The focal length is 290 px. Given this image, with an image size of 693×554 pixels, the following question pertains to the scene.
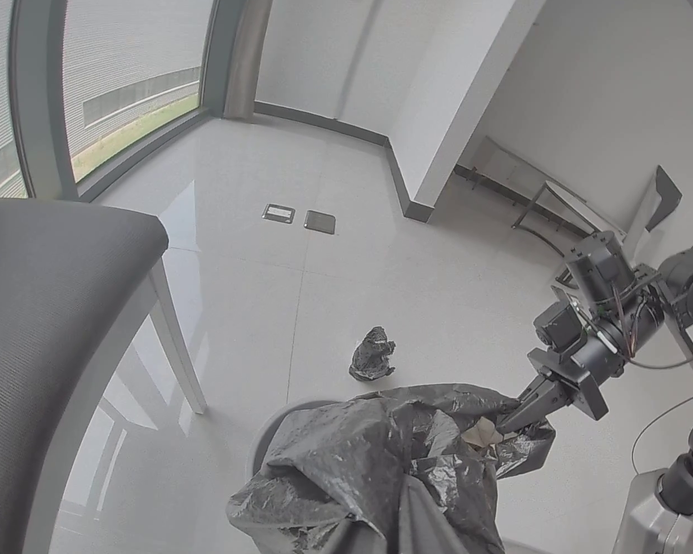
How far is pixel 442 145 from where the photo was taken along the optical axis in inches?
48.81

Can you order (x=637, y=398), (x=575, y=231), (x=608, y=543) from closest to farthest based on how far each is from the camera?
(x=608, y=543) < (x=637, y=398) < (x=575, y=231)

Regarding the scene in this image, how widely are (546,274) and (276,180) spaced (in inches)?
65.07

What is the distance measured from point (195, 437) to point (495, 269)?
1435 millimetres

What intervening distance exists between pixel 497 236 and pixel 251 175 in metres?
1.460

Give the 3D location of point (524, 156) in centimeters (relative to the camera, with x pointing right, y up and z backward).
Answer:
(152.5, 113.5, -222.2)

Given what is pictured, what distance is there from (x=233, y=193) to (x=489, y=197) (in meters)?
2.048

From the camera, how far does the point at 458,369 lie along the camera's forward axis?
31.99 inches

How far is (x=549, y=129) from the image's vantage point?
6.692 feet

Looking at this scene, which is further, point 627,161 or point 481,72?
point 627,161

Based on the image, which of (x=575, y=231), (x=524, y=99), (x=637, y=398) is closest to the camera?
(x=637, y=398)

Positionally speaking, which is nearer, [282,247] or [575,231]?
[282,247]

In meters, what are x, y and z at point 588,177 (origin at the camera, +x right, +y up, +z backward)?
(2.304, 1.094, -2.222)

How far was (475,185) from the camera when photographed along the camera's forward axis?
2375mm

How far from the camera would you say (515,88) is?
1902mm

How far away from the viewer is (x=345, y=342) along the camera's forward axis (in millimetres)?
783

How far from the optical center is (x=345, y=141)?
85.28 inches

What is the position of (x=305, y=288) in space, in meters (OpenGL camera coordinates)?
(-0.126, -0.035, -0.901)

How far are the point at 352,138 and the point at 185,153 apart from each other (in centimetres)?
133.3

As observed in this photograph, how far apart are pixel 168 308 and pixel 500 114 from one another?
103.95 inches

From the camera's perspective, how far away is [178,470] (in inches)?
17.39

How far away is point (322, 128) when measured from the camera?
7.535 ft

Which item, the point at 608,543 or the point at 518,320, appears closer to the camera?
the point at 608,543
